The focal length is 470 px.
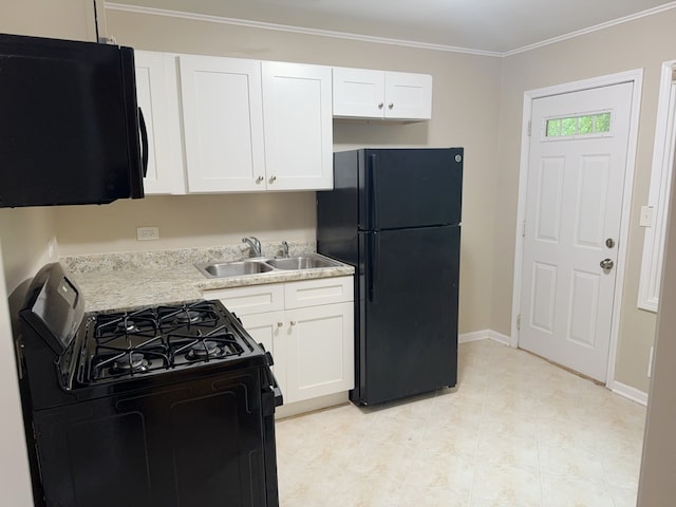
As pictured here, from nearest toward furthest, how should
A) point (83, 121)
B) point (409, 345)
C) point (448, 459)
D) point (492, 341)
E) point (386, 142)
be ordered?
1. point (83, 121)
2. point (448, 459)
3. point (409, 345)
4. point (386, 142)
5. point (492, 341)

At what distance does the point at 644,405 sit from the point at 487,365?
3.42ft

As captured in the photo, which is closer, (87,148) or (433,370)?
(87,148)

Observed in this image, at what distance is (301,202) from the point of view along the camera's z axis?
3301 mm

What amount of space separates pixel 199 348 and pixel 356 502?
1.28 m

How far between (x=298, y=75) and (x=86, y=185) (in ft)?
6.62

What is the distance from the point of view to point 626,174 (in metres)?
3.00

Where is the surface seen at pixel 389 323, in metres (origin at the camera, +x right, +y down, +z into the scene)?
(0.32, 0.43, 2.89)

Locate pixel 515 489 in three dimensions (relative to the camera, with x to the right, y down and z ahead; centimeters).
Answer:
(85, 113, 225)

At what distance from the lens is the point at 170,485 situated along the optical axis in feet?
4.27

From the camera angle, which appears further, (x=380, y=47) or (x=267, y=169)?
(x=380, y=47)

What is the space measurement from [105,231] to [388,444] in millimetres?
2077

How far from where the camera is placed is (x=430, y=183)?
2826 millimetres

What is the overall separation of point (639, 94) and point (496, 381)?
2.10 metres

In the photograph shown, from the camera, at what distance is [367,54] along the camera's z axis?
3352 mm

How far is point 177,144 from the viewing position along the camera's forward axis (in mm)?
2613

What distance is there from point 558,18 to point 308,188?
188 cm

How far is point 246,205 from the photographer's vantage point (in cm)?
315

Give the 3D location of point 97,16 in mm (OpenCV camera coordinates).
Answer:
(-811, -800, 1583)

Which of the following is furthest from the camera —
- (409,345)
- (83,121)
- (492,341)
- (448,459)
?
(492,341)

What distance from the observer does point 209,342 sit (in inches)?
57.1

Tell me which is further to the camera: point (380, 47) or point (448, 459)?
point (380, 47)

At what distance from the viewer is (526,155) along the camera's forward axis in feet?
12.2
